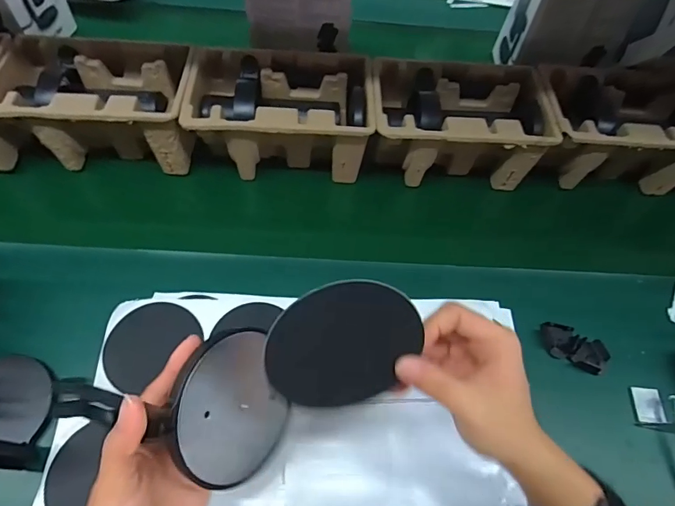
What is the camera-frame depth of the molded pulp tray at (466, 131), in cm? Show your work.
Edges: (375, 123), (560, 131)
Physical size across the line of sight ~ 25.1 cm
Apparent size = sqrt((560 - 375)**2 + (131 - 123)**2) = 185 px
Focal length ~ 430 px
Distance from the camera = focal length * physical size / apparent size = 430 * 25.1 / 185 = 58.3 cm
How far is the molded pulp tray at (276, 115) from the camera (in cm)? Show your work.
Edges: (178, 120), (375, 121)
Physical size across the line of sight ~ 25.9 cm
Apparent size = sqrt((375 - 178)**2 + (121 - 120)**2) = 197 px
Distance from the camera = focal length * physical size / apparent size = 430 * 25.9 / 197 = 56.5 cm
